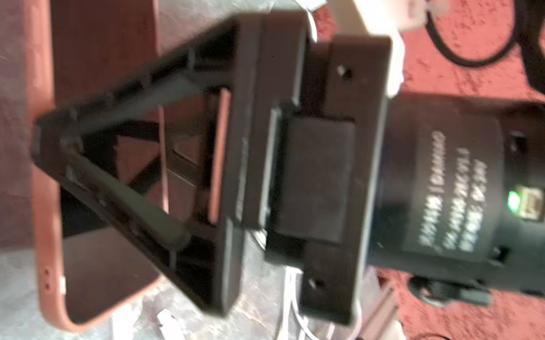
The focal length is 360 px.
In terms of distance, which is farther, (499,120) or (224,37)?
(499,120)

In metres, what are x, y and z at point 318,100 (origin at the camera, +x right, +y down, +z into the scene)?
(0.011, -0.016, 0.091)

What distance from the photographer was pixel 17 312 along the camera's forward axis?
0.532 feet

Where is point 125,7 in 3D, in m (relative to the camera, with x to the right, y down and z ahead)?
(-0.069, -0.072, 0.160)

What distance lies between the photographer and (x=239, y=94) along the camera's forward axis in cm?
8.3

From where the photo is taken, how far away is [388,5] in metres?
0.134

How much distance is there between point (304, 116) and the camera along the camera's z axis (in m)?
0.090

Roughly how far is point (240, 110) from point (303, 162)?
20 millimetres

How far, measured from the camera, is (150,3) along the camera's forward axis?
18.2 cm

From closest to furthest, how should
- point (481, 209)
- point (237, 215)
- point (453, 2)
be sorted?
point (237, 215)
point (481, 209)
point (453, 2)

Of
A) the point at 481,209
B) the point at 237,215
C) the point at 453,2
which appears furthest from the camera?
the point at 453,2

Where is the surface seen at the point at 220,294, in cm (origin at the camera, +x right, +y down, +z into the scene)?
(-1.3, 2.9, 8.7)

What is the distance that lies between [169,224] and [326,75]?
0.056 meters

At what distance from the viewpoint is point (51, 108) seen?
115 mm

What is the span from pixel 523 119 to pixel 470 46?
0.605 metres

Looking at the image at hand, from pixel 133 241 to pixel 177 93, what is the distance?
4.2 centimetres

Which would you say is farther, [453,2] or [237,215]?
[453,2]

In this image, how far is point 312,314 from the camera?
0.092 metres

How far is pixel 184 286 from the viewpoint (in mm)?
91

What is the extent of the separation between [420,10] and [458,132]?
0.158 feet

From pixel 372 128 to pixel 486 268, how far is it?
0.181 feet

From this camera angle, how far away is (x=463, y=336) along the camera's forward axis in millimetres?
646
